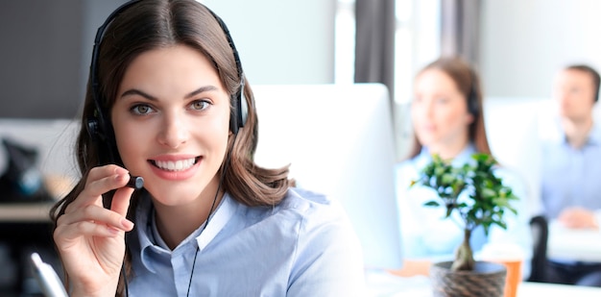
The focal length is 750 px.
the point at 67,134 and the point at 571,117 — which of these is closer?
the point at 67,134

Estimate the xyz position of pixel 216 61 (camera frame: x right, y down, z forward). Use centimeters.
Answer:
(-13, -13, 114)

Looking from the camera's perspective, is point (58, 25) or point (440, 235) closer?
point (440, 235)

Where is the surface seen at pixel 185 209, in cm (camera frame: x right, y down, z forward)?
(-19, 10, 125)

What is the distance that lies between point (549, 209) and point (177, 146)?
314 cm

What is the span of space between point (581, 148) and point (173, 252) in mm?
2987

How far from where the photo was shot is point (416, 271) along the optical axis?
181cm

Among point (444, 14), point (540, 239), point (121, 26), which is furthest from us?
point (444, 14)

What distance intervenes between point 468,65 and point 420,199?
59cm

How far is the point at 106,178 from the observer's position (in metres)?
1.04

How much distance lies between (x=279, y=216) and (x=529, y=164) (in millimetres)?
2174

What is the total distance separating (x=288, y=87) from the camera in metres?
1.39

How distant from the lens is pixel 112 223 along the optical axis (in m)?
1.06

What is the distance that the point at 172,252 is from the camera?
46.9 inches

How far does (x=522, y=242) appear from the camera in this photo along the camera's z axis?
7.48 ft

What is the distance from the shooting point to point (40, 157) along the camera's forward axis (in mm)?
3463

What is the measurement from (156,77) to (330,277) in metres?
0.40

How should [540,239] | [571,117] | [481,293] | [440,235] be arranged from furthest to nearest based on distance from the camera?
[571,117], [540,239], [440,235], [481,293]

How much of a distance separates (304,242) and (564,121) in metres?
2.84

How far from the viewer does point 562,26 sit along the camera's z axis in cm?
543

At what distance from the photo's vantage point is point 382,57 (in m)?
4.12

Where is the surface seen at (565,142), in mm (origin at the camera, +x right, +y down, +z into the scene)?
(1321, -29, 3732)

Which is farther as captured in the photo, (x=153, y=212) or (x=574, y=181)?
(x=574, y=181)
